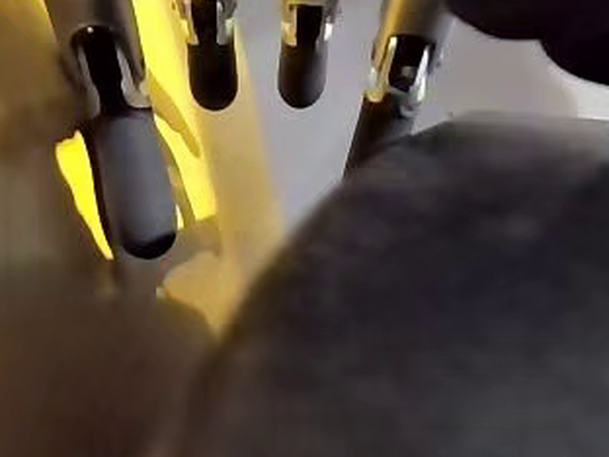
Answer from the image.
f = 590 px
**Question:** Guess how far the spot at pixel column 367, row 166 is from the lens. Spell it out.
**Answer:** One hundred four millimetres

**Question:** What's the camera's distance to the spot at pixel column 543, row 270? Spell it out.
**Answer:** Seventy millimetres

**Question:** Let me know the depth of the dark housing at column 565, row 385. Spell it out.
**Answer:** Sixty millimetres

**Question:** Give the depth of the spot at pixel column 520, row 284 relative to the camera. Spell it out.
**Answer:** Sixty-nine millimetres

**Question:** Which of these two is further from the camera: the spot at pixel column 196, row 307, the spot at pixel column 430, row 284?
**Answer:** The spot at pixel column 196, row 307

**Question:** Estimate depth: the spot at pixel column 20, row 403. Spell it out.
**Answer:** Eighty-nine millimetres

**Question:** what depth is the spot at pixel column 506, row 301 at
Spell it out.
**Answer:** Sixty-eight millimetres

